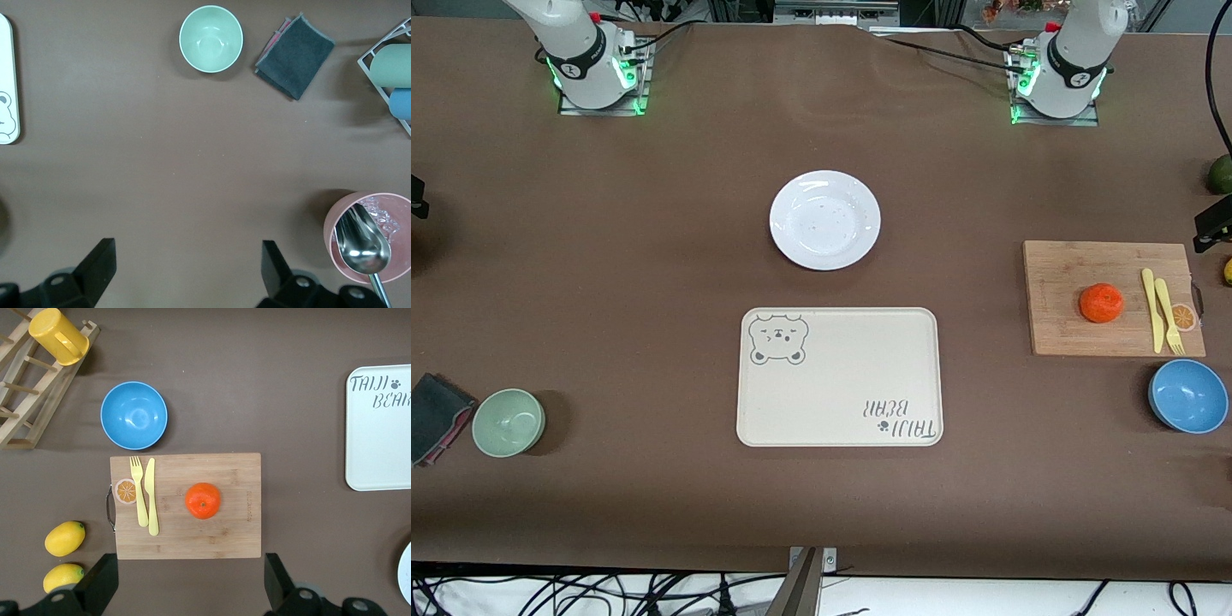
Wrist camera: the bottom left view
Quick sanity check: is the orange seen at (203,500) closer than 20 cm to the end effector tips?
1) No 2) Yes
1
